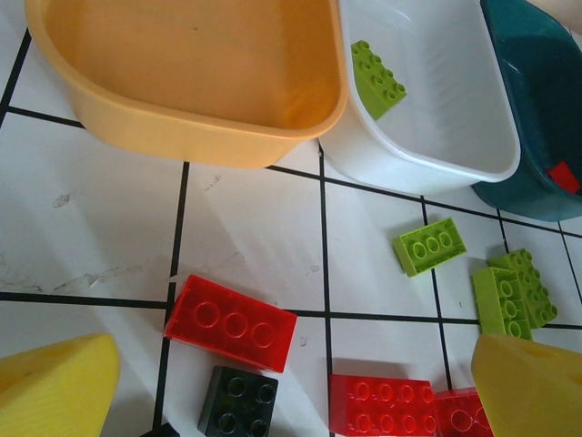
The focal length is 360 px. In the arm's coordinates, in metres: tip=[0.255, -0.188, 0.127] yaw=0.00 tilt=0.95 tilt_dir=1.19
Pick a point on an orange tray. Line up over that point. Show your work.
Orange tray: pixel (219, 82)
Where the gripper would land: (193, 360)
Offset right in the picture ≈ -0.002 m
Offset up in the picture ≈ 0.185 m
Picture right, in the arm's axes = (cos(yaw), sin(yaw)) = (cos(0.00), sin(0.00)) = (1.000, 0.000)
Picture up, in the arm's axes = (-sin(yaw), cos(yaw)) = (0.000, 1.000)
Move = offset right × picture right + offset up × picture up = -0.002 × (1.000, 0.000) + 0.185 × (0.000, 1.000) = (-0.002, 0.185) m
Goal = tip + move = (0.255, -0.188) + (-0.002, 0.185) = (0.253, -0.003) m
Distance to move = √((-0.002)² + 0.185²) = 0.185 m
Lined up to begin with (within 0.02 m)? 0.185 ≥ 0.02, so no
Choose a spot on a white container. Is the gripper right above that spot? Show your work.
White container: pixel (447, 138)
Where the gripper would land: (193, 360)
Offset right in the picture ≈ 0.213 m
Offset up in the picture ≈ 0.196 m
Picture right, in the arm's axes = (cos(yaw), sin(yaw)) = (cos(0.00), sin(0.00)) = (1.000, 0.000)
Picture up, in the arm's axes = (-sin(yaw), cos(yaw)) = (0.000, 1.000)
Move = offset right × picture right + offset up × picture up = 0.213 × (1.000, 0.000) + 0.196 × (0.000, 1.000) = (0.213, 0.196) m
Goal = tip + move = (0.255, -0.188) + (0.213, 0.196) = (0.468, 0.008) m
Distance to move = √(0.213² + 0.196²) = 0.289 m
Lined up (within 0.02 m)? 0.289 ≥ 0.02, so no
